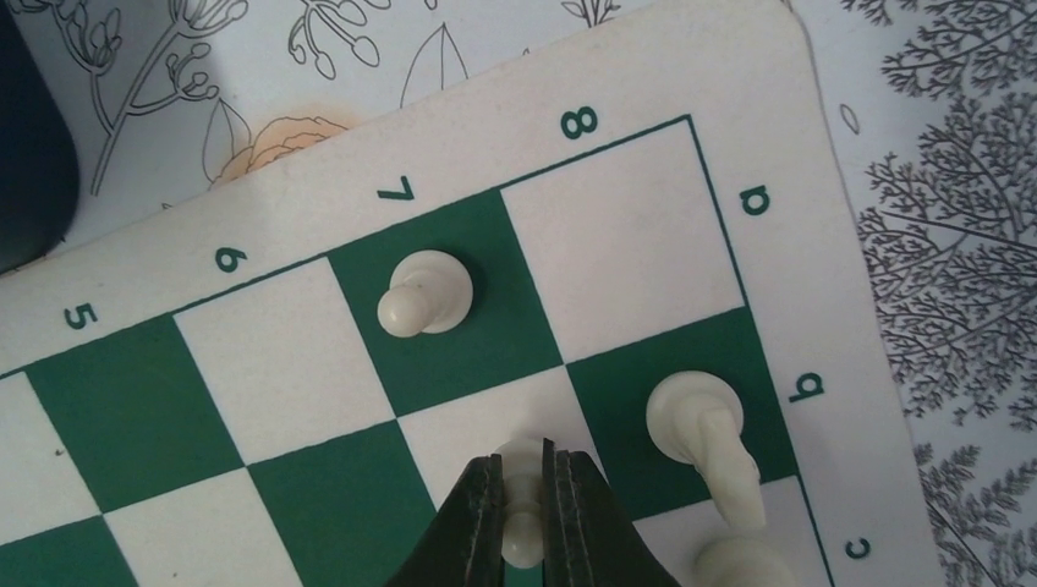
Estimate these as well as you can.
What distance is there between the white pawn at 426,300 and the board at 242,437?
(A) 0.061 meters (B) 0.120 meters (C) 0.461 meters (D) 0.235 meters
A
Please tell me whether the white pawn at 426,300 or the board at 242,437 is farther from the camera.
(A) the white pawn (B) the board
B
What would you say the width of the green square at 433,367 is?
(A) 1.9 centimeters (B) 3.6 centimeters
B
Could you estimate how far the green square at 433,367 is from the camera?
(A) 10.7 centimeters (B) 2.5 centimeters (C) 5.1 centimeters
A
